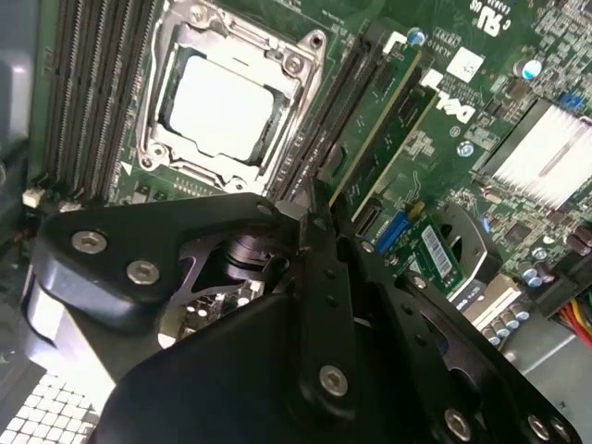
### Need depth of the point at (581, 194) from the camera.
20.0 cm

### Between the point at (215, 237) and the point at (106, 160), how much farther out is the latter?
9.9 cm

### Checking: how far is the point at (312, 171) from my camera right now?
19.8 cm

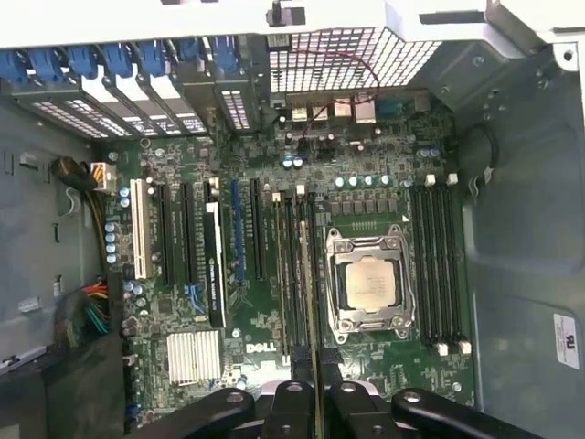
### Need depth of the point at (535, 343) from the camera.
24.6 cm

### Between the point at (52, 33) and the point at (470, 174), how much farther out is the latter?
14.2 cm

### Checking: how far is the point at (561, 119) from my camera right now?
20.9 cm

